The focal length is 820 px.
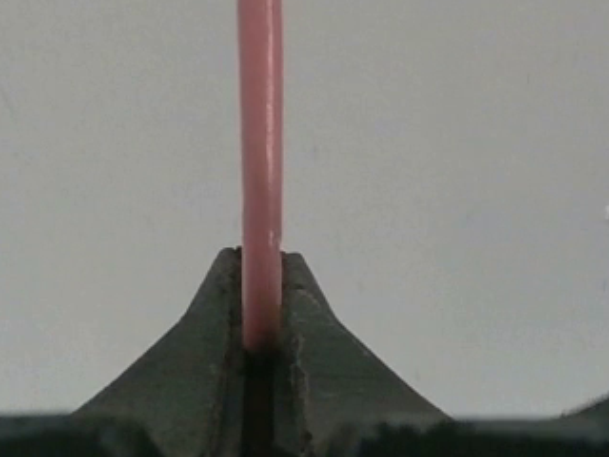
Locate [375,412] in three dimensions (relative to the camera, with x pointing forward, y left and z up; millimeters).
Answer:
(80, -7, -17)

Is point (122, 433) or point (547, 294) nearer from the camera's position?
point (122, 433)

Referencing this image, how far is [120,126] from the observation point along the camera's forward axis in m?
0.28

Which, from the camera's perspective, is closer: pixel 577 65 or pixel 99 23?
pixel 99 23

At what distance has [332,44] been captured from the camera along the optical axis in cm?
28.6

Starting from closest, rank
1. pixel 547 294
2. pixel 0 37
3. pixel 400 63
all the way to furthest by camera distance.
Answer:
pixel 0 37 → pixel 400 63 → pixel 547 294

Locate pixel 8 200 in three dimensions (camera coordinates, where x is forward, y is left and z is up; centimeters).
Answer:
(27.5, 10.2, 1.0)

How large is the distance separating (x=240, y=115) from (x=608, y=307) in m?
0.17

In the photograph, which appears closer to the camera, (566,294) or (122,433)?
(122,433)

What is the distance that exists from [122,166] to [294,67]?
2.72 inches

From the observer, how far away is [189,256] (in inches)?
11.48

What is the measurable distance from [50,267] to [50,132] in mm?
47

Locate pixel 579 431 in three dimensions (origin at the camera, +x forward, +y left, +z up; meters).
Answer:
(0.035, -0.011, -0.008)

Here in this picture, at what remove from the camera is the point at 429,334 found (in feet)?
1.03

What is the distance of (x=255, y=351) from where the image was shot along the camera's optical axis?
99 millimetres

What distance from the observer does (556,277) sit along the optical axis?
321 mm

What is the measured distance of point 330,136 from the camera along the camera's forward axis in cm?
29.3

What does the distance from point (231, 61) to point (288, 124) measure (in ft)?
0.10

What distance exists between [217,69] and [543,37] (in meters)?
0.12

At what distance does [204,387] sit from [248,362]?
10 mm

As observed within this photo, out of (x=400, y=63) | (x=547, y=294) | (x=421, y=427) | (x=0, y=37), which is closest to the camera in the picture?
(x=421, y=427)

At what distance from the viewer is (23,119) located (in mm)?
271

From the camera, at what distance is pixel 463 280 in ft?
1.03
